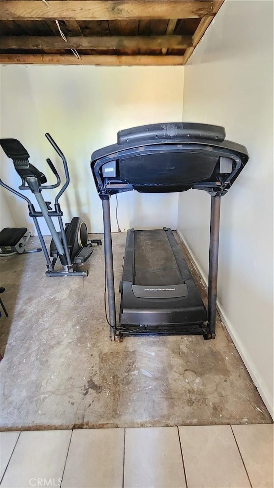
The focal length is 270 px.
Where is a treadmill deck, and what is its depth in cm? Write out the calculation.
Location: (159, 287)
Edge pixels: (140, 230), (173, 332)
Apparent size = sqrt((173 - 140)^2 + (332 - 230)^2) = 107 px
True size ≈ 83.7 cm
Distance from the camera = focal length * true size / apparent size = 270 * 83.7 / 107 = 211.2 cm
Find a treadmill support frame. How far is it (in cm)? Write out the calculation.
Location: (213, 263)
Edge pixels: (211, 338), (215, 196)
Apparent size = sqrt((215 - 211)^2 + (338 - 196)^2) = 142 px
True size ≈ 94.5 cm
Distance from the camera = focal length * true size / apparent size = 270 * 94.5 / 142 = 179.7 cm
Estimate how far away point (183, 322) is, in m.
1.973
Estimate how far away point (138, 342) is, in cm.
199.2
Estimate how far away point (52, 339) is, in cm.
205.2
